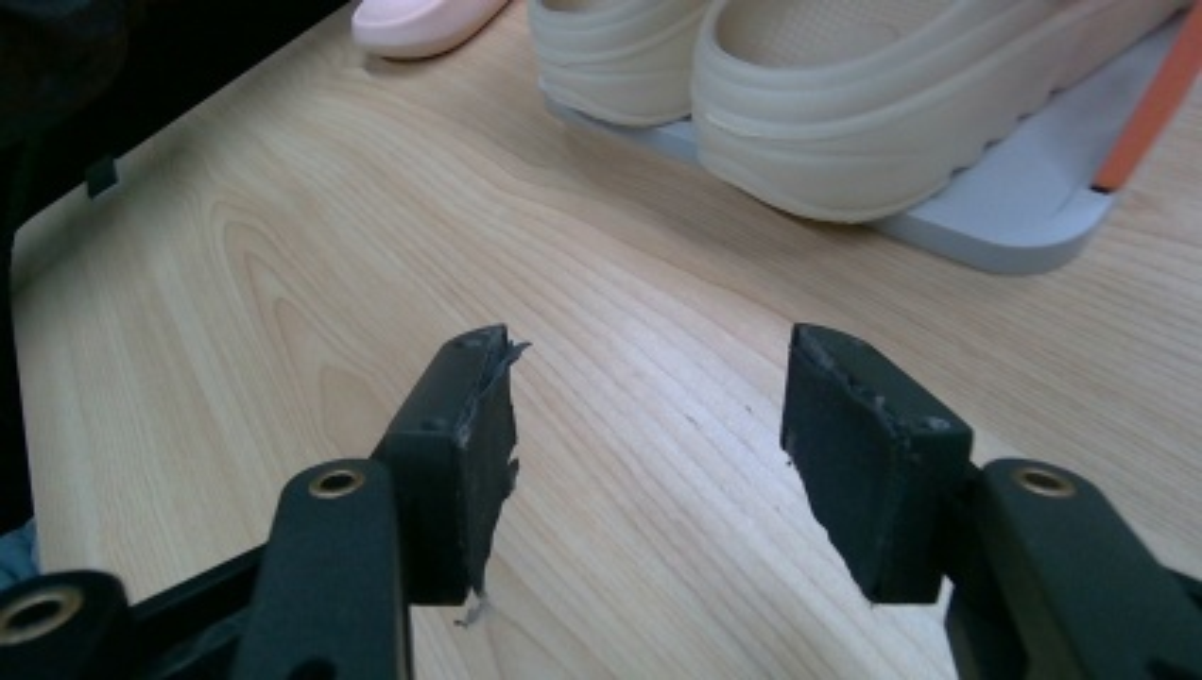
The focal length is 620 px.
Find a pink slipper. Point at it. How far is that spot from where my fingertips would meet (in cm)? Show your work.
Where the fingertips would meet: pixel (648, 375), depth ≈ 11.2 cm
Pink slipper: pixel (406, 29), depth ≈ 36.2 cm
Ahead = object depth - fingertip depth = 36.2 - 11.2 = 25.0 cm
Right of the fingertips ≈ -12.3 cm
Down from the fingertips ≈ -19.0 cm
Total distance = √(ahead² + right² + down²) = √(25.0² + (-12.3)² + (-19.0)²) = 33.7 cm
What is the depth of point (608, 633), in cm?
16.1
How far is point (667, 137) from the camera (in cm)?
25.4
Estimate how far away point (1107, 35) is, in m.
0.20
